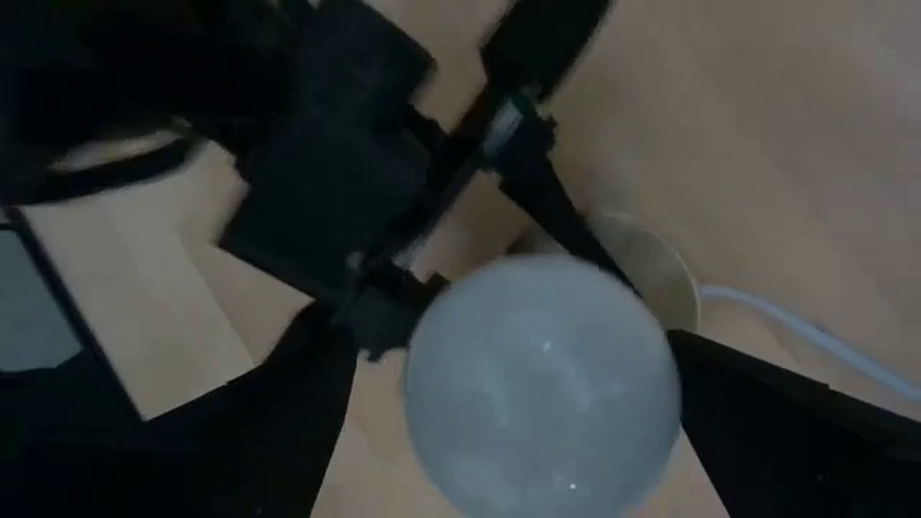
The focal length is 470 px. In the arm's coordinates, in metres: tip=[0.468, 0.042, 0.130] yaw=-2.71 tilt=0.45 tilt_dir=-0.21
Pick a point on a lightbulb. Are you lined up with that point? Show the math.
Lightbulb: pixel (544, 397)
Going straight down, the gripper lands at: (580, 274)
Error right in the image ≈ 0.011 m, after correcting for the viewing angle (in raw pixels, the point is left of the landing spot)
Error up in the image ≈ -0.006 m
Image right, in the arm's axes = (cos(yaw), sin(yaw)) = (cos(-2.71), sin(-2.71)) = (-0.908, -0.418)
Image up, in the arm's axes = (-sin(yaw), cos(yaw)) = (0.418, -0.908)
Move = error right × image right + error up × image up = 0.011 × (-0.908, -0.418) + (-0.006) × (0.418, -0.908) = (-0.012, 0.001) m
Goal = tip + move = (0.468, 0.042) + (-0.012, 0.001) = (0.456, 0.043) m
Distance to move = √((-0.012)² + 0.001²) = 0.012 m
Lined up (within 0.02 m)? 0.012 < 0.02, so yes
